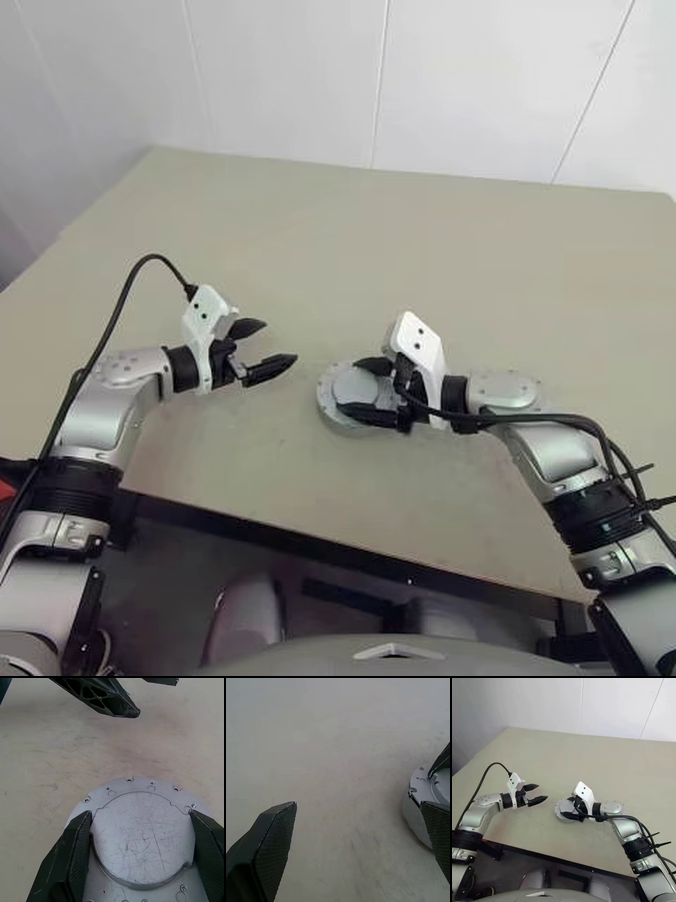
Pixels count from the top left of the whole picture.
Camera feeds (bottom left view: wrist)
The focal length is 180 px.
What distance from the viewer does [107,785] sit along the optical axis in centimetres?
11.7

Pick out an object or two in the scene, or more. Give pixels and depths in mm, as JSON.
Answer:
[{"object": "lid", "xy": [143, 839], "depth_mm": 92}]

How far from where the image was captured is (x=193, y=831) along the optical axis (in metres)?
0.094

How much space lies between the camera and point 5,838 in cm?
12.5

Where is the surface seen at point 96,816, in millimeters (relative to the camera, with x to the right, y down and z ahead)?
(-8, 15, 104)

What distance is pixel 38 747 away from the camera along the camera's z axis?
0.599 ft

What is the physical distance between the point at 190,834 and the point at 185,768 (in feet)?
0.276

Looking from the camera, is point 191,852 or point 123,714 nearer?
point 191,852

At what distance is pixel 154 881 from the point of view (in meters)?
0.081

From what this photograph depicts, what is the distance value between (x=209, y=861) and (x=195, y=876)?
0.044 feet

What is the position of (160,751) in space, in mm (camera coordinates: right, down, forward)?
(46, -36, 172)

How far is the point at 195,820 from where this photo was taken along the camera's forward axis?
0.304 ft

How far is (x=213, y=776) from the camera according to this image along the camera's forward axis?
152 millimetres

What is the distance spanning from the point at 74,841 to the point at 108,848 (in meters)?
0.022

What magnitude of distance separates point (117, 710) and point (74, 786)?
6.7 cm

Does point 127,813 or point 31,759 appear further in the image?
point 31,759

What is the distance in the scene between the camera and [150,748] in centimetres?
17.5

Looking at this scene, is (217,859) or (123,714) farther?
(123,714)
